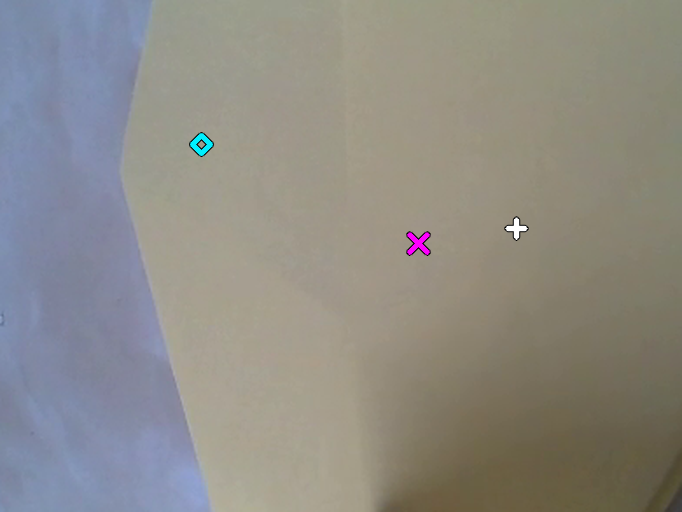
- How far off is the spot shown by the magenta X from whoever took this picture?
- Its depth is about 85 mm.
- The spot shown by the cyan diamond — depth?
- Depth: 108 mm.
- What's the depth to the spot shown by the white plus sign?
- Around 76 mm.
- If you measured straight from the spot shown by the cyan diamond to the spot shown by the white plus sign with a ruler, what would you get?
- Roughly 54 mm.
